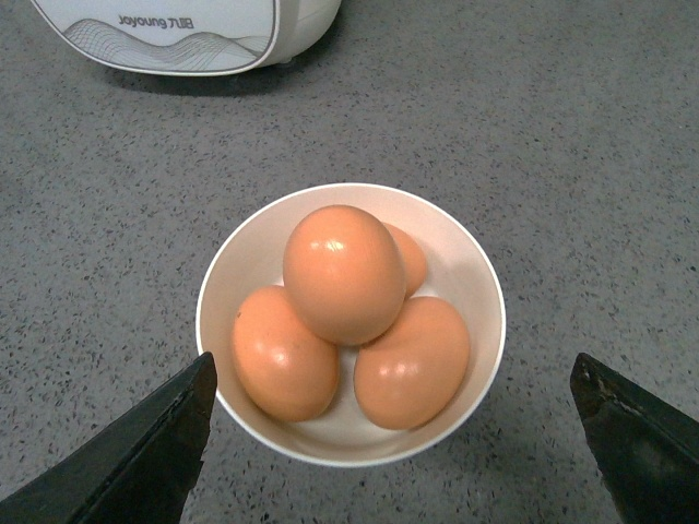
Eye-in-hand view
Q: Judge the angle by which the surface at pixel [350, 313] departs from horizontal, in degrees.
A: 64
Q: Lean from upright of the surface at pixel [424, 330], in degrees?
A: 83
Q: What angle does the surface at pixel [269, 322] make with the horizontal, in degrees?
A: 11
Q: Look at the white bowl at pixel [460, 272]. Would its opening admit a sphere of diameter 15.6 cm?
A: no
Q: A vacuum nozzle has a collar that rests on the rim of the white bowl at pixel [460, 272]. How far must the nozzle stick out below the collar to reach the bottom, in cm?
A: 3.9
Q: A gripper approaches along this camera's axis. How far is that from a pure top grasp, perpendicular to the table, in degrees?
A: 32
